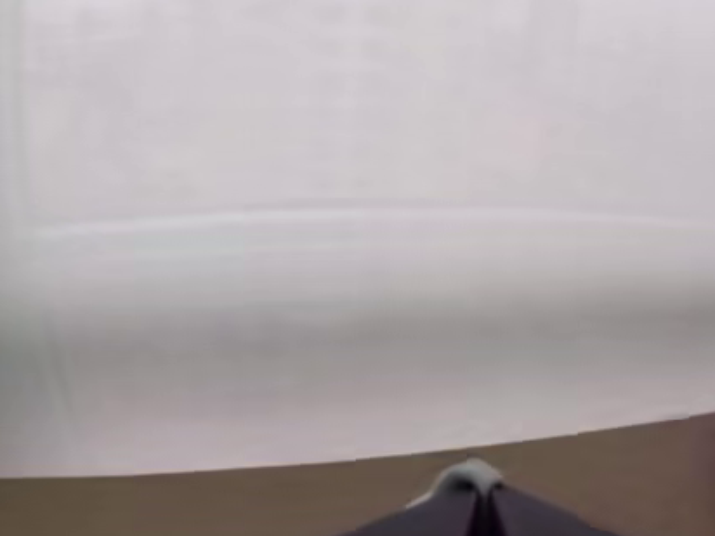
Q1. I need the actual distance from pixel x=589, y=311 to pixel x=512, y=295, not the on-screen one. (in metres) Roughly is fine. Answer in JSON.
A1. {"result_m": 0.10}

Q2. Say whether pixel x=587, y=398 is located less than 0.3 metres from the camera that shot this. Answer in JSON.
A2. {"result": false}

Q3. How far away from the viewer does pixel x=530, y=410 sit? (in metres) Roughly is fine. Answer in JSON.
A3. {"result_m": 0.63}

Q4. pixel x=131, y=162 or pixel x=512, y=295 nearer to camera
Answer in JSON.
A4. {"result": "pixel x=131, y=162"}

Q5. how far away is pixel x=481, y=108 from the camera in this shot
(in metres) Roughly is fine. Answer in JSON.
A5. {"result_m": 0.48}

